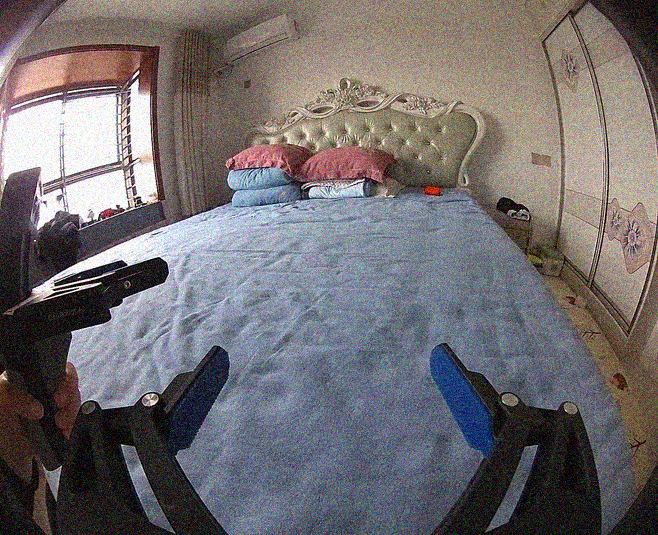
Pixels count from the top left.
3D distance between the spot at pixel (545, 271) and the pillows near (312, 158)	1.94 metres.
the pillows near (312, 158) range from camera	1.59 metres.
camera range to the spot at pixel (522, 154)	1.37 metres.
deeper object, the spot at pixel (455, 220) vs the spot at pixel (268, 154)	The spot at pixel (268, 154).
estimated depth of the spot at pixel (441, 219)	0.86 metres.
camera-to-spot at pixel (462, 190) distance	1.58 metres.
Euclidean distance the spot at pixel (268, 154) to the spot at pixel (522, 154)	1.97 metres.
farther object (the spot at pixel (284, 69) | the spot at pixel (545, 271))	The spot at pixel (284, 69).
